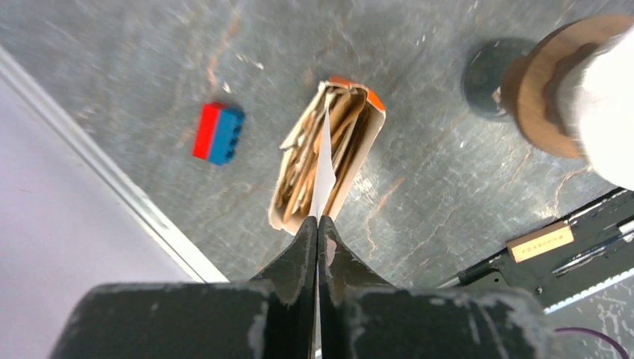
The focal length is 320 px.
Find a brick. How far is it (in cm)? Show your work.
Position in the image: (217, 134)
Opposite edges: (219, 164), (233, 109)
Size in pixels = sqrt((233 - 219)**2 + (164 - 109)**2) = 57 px
Physical size ~ 6.6 cm
Depth = focal length * physical size / size in pixels = 320 * 6.6 / 57 = 37.1 cm
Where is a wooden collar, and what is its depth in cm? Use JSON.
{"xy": [534, 93], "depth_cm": 23.1}
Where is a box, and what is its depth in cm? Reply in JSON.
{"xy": [364, 141], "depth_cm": 26.4}
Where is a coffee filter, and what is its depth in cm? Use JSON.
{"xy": [324, 165], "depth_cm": 17.5}
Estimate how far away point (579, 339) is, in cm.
47.7
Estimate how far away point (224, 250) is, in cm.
45.7
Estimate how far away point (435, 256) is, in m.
0.445
